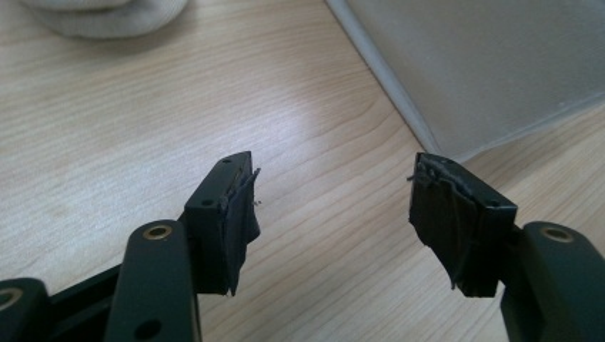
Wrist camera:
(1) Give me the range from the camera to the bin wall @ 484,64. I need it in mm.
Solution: Its depth is about 117 mm.
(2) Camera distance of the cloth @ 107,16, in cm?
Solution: The camera is 12.5 cm from the cloth @ 107,16.
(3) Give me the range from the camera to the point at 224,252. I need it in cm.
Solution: I'd say 7.4 cm.
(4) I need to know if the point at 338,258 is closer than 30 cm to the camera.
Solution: yes
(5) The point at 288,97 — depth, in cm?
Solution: Roughly 15.4 cm from the viewpoint.
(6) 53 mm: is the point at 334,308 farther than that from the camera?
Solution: yes
